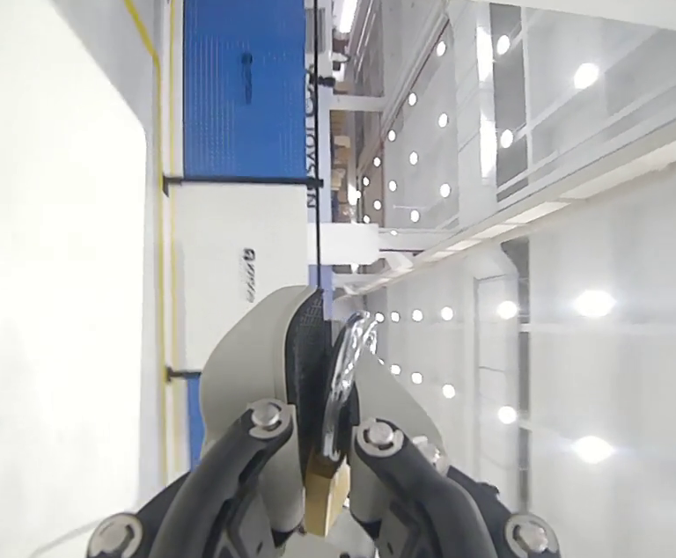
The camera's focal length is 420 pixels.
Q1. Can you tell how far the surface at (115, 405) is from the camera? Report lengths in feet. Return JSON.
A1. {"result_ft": 2}

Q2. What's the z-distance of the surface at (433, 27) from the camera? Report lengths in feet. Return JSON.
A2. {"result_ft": 32}

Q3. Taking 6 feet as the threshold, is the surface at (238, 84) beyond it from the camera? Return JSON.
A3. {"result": true}

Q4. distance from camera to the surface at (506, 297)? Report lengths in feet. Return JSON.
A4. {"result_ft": 27}

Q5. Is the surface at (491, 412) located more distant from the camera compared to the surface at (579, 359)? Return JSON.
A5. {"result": true}

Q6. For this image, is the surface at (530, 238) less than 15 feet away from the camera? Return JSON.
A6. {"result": false}

